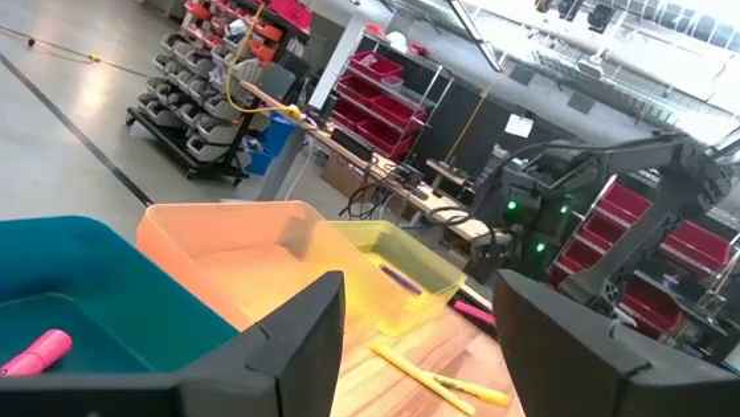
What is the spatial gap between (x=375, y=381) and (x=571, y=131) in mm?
5022

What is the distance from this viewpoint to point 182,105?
3121 millimetres

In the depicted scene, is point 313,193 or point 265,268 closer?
point 265,268

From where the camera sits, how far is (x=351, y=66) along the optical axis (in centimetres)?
525.8

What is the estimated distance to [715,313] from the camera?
3.418 meters

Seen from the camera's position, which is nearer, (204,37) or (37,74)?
(204,37)

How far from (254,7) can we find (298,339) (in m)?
3.063

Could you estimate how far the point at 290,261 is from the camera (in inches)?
22.56

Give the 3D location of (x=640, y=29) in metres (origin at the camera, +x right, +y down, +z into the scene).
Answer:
(2.566, -1.699, 3.994)

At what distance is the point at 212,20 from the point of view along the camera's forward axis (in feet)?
9.776

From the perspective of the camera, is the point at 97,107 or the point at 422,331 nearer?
the point at 422,331

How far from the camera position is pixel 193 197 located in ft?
9.209

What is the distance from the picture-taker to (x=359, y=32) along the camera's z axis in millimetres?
5450

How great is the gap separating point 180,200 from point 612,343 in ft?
9.415

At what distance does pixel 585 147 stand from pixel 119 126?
3473 millimetres

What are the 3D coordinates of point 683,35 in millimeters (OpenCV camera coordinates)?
(2785, -1540, 3714)

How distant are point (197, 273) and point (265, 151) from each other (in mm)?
3322

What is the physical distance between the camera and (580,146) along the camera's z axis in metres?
0.570

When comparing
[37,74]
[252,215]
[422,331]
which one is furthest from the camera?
[37,74]

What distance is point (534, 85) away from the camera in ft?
16.227

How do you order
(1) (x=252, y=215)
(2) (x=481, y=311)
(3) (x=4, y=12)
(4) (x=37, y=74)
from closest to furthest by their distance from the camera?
1. (1) (x=252, y=215)
2. (2) (x=481, y=311)
3. (4) (x=37, y=74)
4. (3) (x=4, y=12)

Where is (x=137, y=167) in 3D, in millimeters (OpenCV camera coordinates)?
(-1484, -261, 2772)

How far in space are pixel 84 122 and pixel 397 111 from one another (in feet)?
10.445
